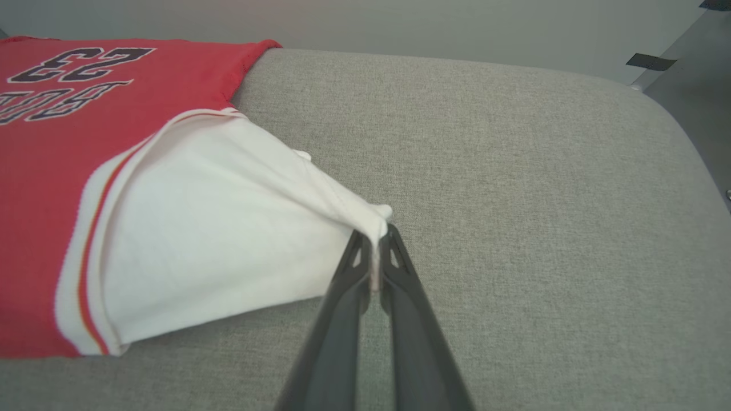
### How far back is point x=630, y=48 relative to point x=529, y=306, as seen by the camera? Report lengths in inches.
7.7in

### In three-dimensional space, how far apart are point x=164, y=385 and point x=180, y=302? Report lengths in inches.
1.7in

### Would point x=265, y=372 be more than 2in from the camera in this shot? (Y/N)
Y

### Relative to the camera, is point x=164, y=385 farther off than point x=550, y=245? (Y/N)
N

